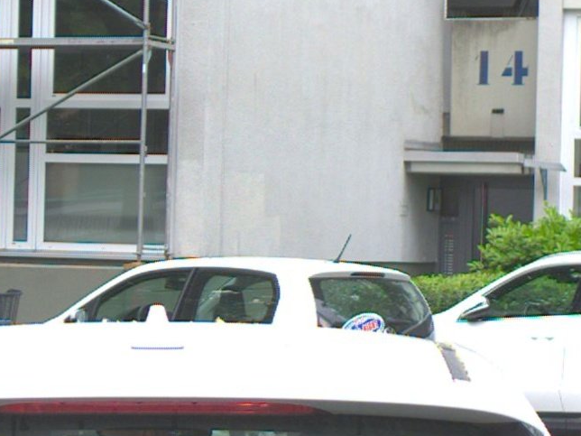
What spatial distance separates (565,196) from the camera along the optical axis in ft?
119

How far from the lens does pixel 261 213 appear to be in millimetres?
30837

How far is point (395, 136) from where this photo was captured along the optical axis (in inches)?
1371

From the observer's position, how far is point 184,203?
3052 centimetres

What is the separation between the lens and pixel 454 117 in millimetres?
36861

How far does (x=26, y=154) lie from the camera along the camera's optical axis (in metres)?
30.9

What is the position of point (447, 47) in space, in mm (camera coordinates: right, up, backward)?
(1850, 1991, -36690)

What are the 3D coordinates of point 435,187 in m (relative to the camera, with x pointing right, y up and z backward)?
(1.68, 0.36, -36.22)

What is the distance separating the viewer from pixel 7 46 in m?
30.7

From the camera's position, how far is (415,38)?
116ft

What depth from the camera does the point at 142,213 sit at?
30586 millimetres
